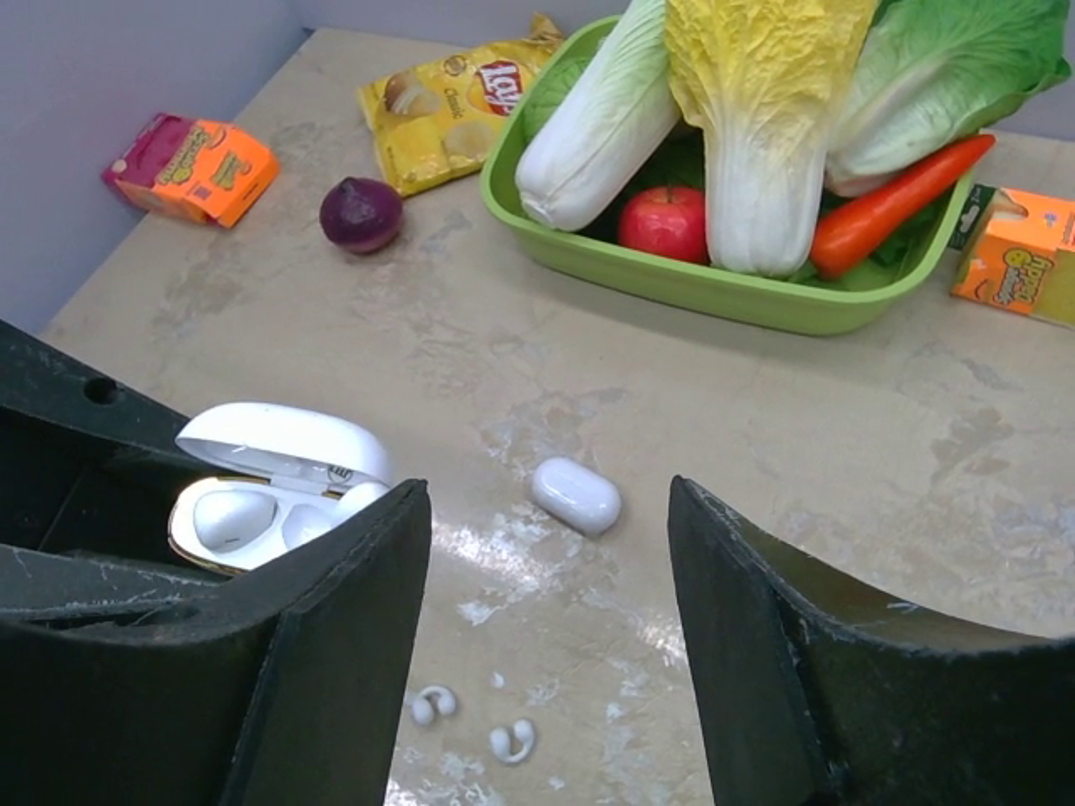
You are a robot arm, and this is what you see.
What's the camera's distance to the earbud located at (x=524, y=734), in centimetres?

It's about 40.6cm away.

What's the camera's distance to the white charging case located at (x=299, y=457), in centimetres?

It's about 15.2cm away.

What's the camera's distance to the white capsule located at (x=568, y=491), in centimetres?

It's about 45.7cm away.

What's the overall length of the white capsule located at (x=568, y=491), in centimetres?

It comes to about 6.6cm.

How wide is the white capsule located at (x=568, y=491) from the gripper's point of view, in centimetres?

Around 3.8cm, I'd say.

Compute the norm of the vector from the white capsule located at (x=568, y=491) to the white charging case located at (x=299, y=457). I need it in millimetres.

Somewhere around 316mm.

